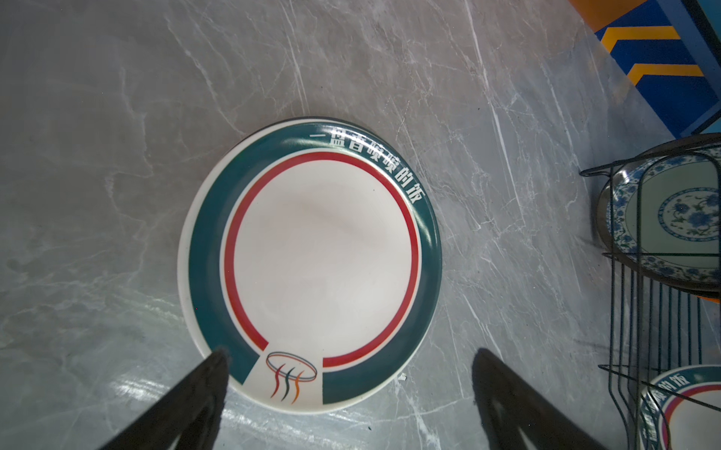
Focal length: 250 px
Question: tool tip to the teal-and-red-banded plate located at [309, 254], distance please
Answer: roughly 8.7 cm

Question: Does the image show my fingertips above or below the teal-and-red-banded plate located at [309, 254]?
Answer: below

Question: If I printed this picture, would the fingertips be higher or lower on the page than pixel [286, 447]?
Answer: higher

